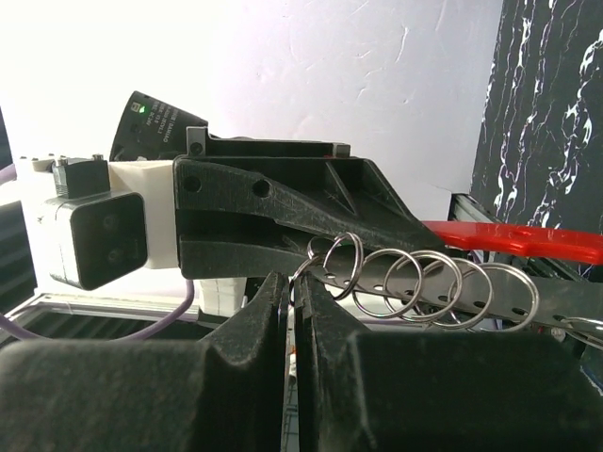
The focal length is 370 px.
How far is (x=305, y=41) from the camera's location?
649 mm

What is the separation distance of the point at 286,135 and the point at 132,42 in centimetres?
33.1

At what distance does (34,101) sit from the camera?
742 mm

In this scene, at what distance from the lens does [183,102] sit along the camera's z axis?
0.71 m

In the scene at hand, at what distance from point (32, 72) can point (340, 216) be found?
843mm

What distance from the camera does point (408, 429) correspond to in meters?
0.03

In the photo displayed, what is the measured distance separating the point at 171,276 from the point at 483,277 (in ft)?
2.46

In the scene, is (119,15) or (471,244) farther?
(119,15)

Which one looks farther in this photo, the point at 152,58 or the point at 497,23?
the point at 152,58

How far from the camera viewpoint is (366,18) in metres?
0.62

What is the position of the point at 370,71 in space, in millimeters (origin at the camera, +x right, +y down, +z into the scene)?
(122, -281, 654)

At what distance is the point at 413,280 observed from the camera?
0.491ft

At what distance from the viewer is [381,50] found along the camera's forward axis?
25.22 inches

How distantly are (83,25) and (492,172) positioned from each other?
0.77 metres

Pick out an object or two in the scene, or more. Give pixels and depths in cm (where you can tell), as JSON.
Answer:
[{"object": "keyring", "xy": [459, 287]}, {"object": "key", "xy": [513, 240], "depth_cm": 15.4}]

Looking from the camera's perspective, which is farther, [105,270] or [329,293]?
[105,270]

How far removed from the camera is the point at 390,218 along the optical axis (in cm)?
16.3

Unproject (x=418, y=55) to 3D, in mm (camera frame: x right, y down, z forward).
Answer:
(202, -302, 636)
